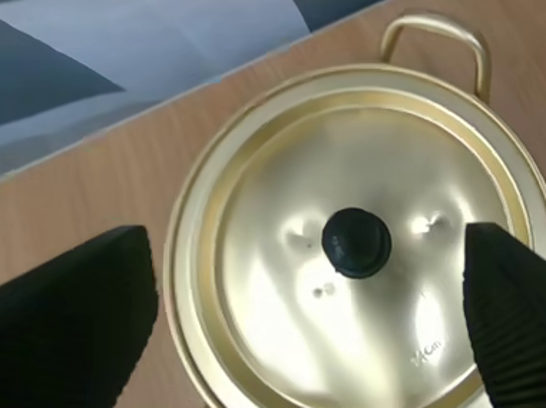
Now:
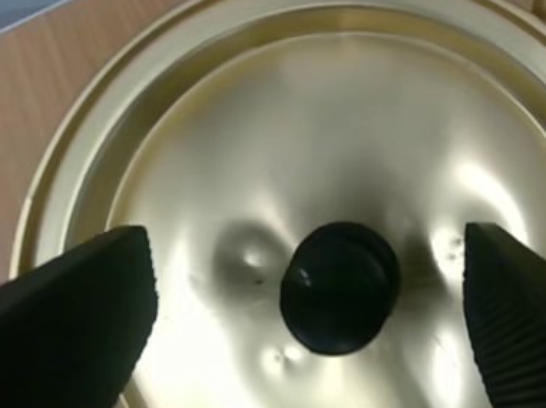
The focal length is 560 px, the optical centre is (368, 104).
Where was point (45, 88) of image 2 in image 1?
[168, 150]
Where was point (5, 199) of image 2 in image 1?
[137, 224]
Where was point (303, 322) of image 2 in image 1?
[333, 255]
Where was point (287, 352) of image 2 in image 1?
[324, 292]
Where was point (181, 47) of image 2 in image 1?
[268, 115]
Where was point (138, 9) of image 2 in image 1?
[232, 98]
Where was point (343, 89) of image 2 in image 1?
[362, 139]
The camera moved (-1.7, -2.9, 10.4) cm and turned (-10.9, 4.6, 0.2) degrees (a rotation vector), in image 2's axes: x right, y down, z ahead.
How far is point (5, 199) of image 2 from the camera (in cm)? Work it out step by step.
Same point in image 1: (137, 224)
Lens distortion: too large to triangulate
Depth by eye ~ 22.3 cm
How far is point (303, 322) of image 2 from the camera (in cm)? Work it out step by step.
Same point in image 1: (333, 255)
Lens distortion: small
Without the rotation = (333, 255) rotated by (10.9, -4.6, -0.2) degrees = (290, 146)
Disparity in y = 146 - 322 = -176 px
Pixels from centre = 146 - 104 = 42 px
Depth = (focal length * move down - pixels from centre * move ahead) / disparity = (560 * (-2.9) - 42 * 10.4) / (-176) = (-1624 - 436.8) / (-176) = -2060.8 / (-176) = 11.7 cm
